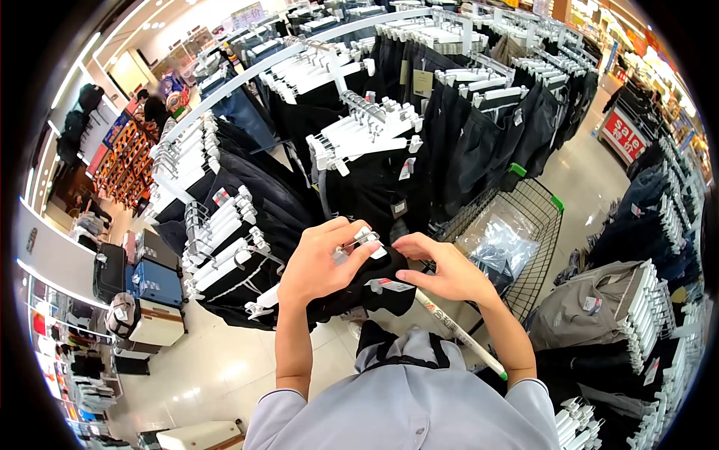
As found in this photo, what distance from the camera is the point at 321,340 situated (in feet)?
5.135

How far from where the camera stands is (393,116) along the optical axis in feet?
1.996

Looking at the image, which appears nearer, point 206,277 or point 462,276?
point 462,276

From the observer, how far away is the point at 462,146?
0.805 metres

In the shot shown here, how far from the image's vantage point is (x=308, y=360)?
37.3 centimetres

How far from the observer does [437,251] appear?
30.9 centimetres

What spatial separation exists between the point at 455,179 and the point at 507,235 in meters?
0.430

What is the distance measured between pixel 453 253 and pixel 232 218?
56.1 centimetres

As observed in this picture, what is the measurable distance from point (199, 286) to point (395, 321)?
1.244 meters

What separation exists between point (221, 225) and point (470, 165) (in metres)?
0.982

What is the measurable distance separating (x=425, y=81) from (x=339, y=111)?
1.350ft

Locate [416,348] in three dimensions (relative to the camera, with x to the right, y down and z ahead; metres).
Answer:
(0.113, 0.269, 0.519)

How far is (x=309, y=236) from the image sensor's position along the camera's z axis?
266mm

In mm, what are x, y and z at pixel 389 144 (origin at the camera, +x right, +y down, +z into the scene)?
(52, -261, 588)

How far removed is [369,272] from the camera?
0.371 m

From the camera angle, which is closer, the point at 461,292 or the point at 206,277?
the point at 461,292

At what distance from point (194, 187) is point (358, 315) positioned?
1.968 feet

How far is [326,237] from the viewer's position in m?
0.268

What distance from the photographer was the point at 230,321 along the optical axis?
2.080ft

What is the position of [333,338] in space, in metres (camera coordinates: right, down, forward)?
(-0.264, 0.710, 1.539)
